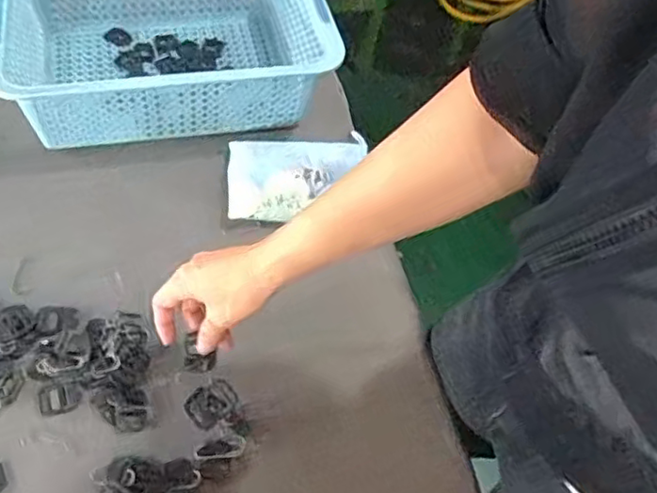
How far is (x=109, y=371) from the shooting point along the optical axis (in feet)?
1.857

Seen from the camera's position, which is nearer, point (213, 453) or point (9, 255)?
point (213, 453)

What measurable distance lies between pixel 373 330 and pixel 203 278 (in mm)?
237

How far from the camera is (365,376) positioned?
0.622 m

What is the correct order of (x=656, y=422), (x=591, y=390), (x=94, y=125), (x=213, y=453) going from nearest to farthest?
(x=656, y=422)
(x=591, y=390)
(x=213, y=453)
(x=94, y=125)

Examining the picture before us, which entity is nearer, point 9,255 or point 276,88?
point 9,255

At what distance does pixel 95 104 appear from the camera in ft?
2.174

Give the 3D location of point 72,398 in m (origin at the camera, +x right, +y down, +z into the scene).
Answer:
(-0.235, 0.140, 0.553)

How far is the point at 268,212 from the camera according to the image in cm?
69.0

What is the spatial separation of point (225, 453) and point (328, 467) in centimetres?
9.5

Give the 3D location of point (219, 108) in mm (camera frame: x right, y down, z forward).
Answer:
(-130, -163, 731)

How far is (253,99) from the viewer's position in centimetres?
73.3

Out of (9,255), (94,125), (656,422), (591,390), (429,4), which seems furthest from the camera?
(429,4)

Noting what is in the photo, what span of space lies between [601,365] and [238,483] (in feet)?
1.087

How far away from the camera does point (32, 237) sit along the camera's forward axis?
0.650 m

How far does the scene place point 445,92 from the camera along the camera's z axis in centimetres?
39.6

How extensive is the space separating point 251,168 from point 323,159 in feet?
0.279

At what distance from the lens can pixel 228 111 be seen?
0.740m

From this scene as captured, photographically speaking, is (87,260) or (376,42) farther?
(376,42)

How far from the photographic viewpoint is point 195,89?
687mm

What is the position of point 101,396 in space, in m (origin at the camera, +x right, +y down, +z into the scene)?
(-0.210, 0.138, 0.556)

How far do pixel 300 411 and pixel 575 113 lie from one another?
0.386 meters

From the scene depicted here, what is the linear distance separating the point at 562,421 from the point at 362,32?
5.133 feet
